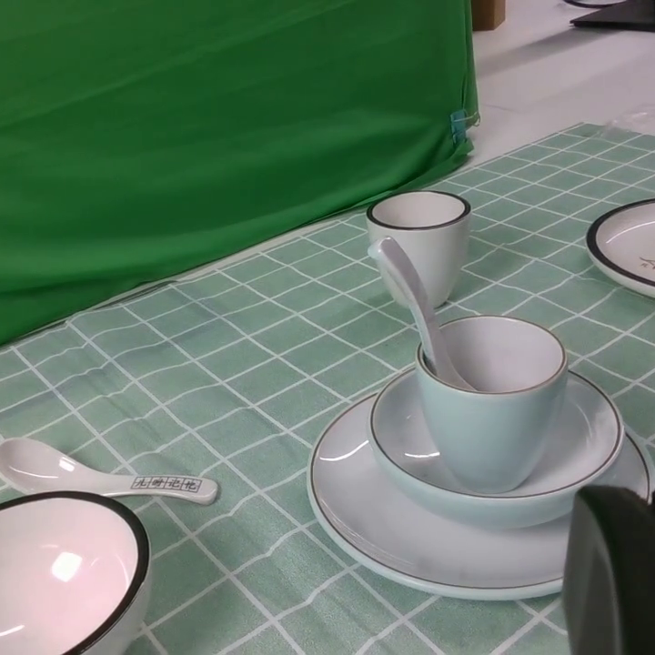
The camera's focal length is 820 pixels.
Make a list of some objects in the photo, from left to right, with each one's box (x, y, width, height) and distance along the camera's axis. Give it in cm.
- white cup with black rim: [367, 190, 104, 117], 58.3 cm
- white bowl with black rim: [369, 371, 256, 159], 44.1 cm
- light blue cup: [415, 316, 153, 178], 40.1 cm

